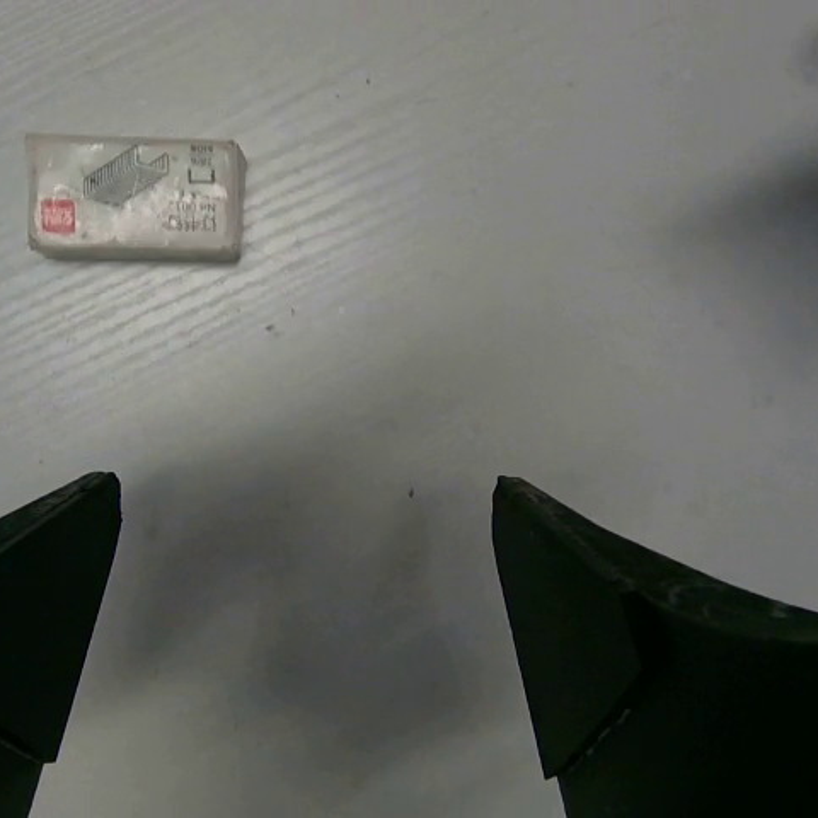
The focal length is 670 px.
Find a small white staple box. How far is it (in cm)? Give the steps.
Pixel: (109, 196)
Endpoints: (30, 196), (243, 200)
Size in the image = sqrt((243 - 30)^2 + (200 - 196)^2) = 213 px
Real size ≈ 5.6 cm
Depth = focal length * real size / size in the image = 670 * 5.6 / 213 = 17.6 cm
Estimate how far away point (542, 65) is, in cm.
20.3
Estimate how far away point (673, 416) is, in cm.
21.6
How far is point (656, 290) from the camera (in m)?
0.212
